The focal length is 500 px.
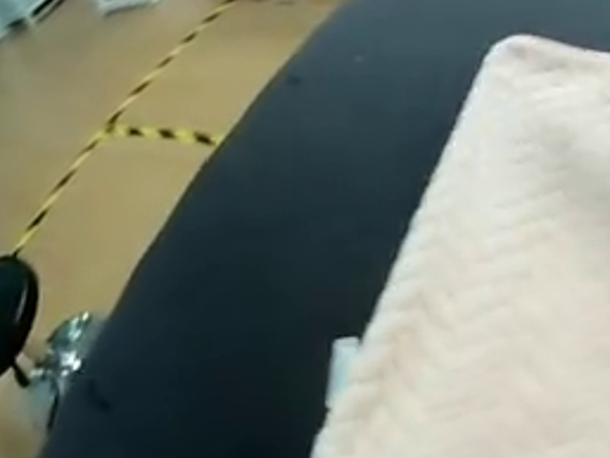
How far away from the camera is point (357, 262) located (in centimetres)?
27.1

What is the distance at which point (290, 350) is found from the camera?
0.25 meters

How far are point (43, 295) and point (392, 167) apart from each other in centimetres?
142.4

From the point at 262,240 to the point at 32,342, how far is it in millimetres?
1314

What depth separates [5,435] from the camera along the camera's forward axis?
113.8cm

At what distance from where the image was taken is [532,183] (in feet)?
0.80

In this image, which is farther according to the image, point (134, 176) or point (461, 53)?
point (134, 176)

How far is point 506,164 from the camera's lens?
0.26 m

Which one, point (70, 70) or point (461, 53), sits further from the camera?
point (70, 70)

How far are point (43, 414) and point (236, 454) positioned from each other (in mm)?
1189

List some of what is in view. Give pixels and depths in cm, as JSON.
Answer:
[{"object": "towel", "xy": [563, 309], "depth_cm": 19.7}, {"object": "small white tag", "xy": [340, 366], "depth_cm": 23.4}]

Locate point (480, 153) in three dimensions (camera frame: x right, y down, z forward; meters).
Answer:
(0.097, -0.045, 0.269)

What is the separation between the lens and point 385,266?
264 millimetres

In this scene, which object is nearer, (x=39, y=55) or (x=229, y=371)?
(x=229, y=371)

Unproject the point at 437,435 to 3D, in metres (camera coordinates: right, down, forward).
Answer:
(0.051, 0.081, 0.180)

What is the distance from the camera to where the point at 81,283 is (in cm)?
138.6

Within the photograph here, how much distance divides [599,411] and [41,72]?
3.01 metres

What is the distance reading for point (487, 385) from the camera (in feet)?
0.61
